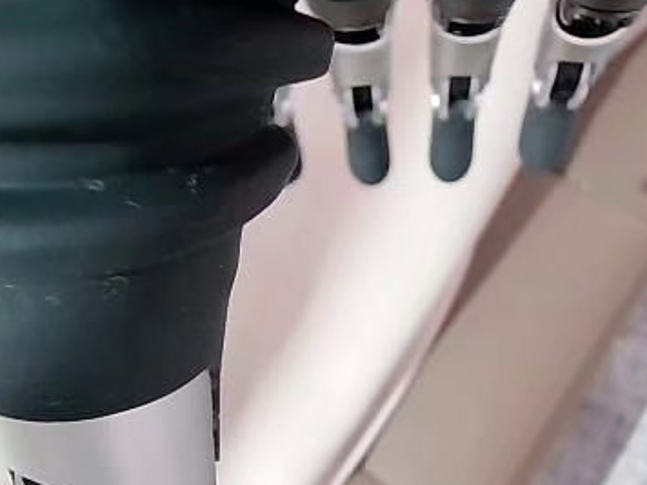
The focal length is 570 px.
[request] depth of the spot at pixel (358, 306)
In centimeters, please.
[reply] Around 30 centimeters.
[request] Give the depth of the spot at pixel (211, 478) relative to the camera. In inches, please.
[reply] Looks like 3 inches.
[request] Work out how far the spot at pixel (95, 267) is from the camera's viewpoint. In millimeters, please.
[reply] Roughly 50 millimeters.
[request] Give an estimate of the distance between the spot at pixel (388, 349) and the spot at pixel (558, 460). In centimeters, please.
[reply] They're about 30 centimeters apart.
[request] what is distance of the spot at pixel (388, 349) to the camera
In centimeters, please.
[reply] The camera is 31 centimeters from the spot at pixel (388, 349).
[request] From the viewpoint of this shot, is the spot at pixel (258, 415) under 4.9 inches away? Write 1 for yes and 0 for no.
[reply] 0
